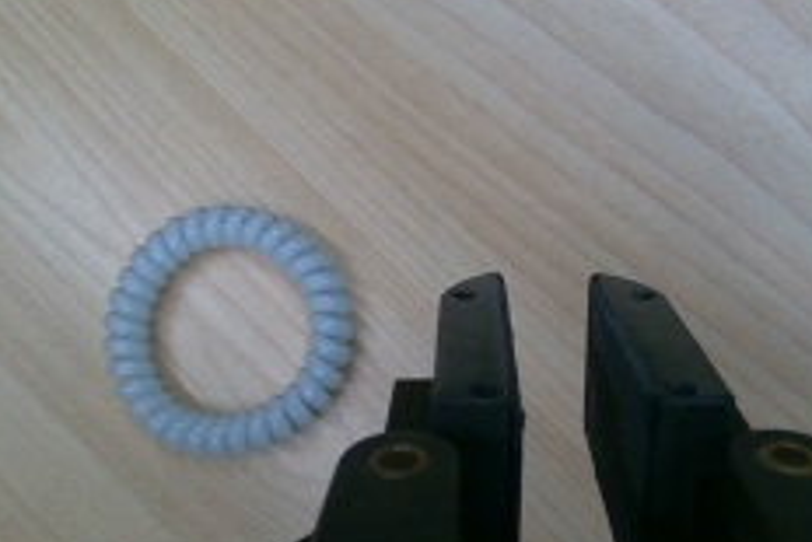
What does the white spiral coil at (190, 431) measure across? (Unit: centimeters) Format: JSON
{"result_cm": 5.2}
